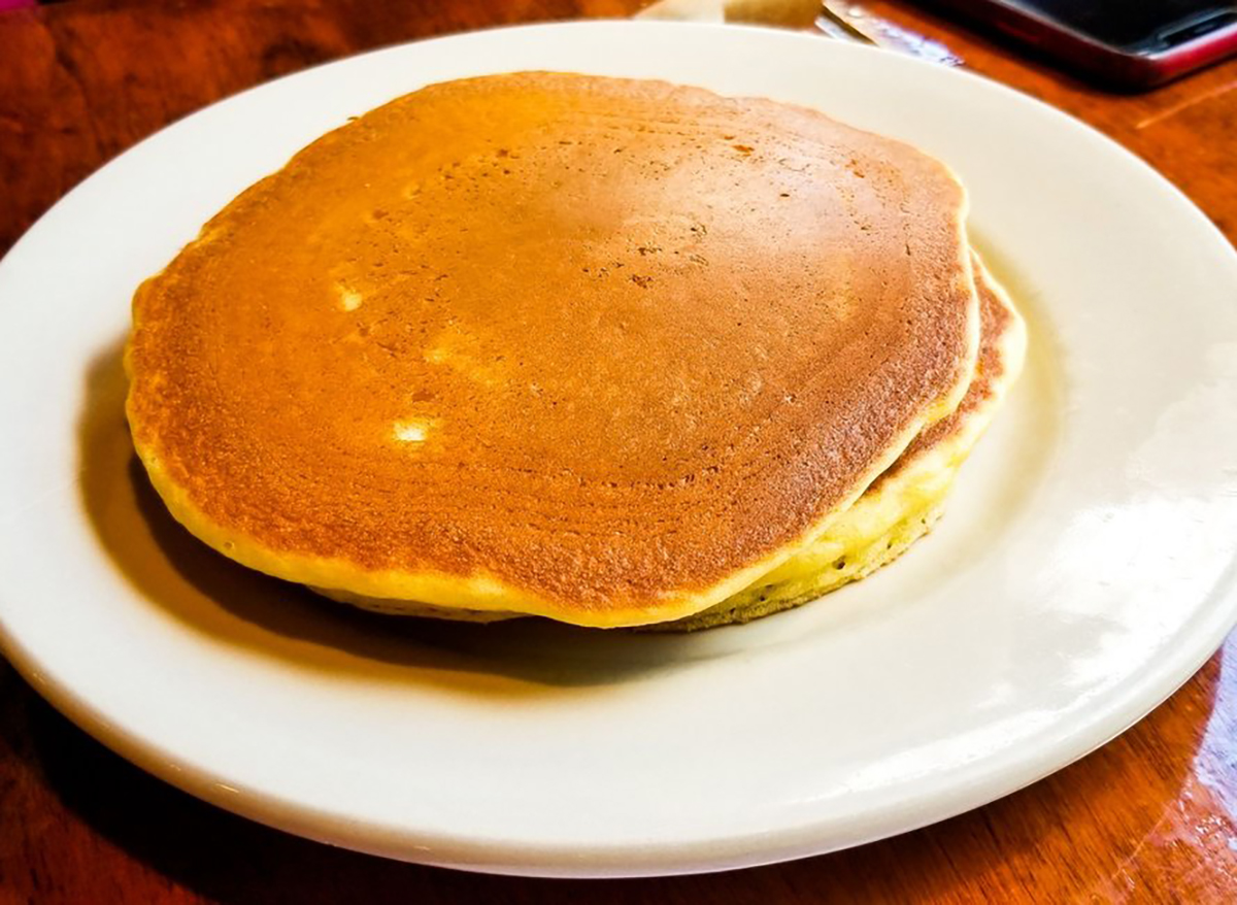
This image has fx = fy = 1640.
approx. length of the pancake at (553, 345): 16.5 centimetres
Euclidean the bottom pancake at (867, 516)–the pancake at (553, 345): 6.8 centimetres
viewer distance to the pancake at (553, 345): 31.7 centimetres
